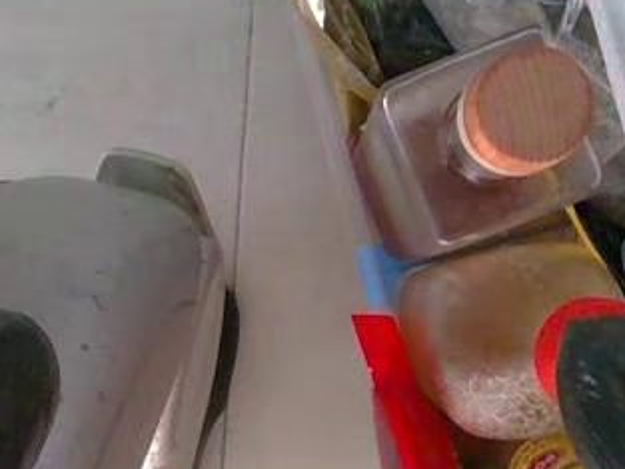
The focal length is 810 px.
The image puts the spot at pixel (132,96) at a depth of 60.0 cm.
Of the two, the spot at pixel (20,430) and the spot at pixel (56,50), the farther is the spot at pixel (56,50).
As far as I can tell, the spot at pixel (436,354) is 30.1 cm from the camera.
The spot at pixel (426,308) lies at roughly 30.7 cm from the camera.
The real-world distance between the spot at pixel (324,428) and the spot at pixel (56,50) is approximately 34.4 cm.
